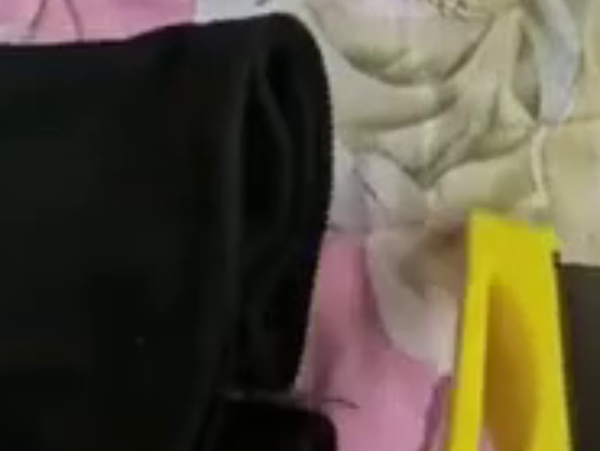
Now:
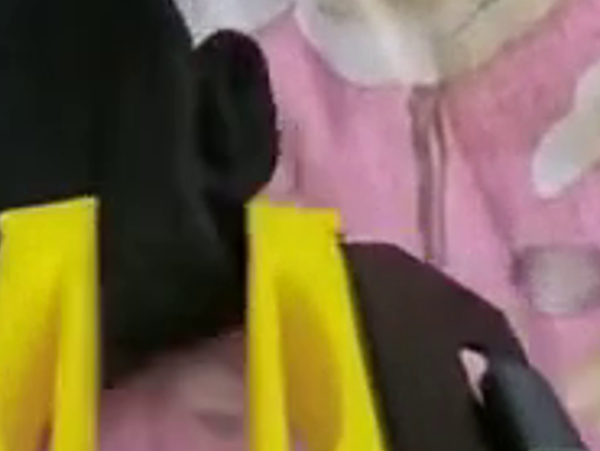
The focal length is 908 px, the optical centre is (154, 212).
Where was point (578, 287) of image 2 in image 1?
out of view
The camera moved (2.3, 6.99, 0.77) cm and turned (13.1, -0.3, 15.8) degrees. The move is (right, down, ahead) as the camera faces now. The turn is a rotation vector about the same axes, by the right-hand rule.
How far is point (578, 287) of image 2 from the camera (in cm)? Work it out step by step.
Match in image 1: out of view, so can't triangulate
Estimated depth ≈ 12.5 cm
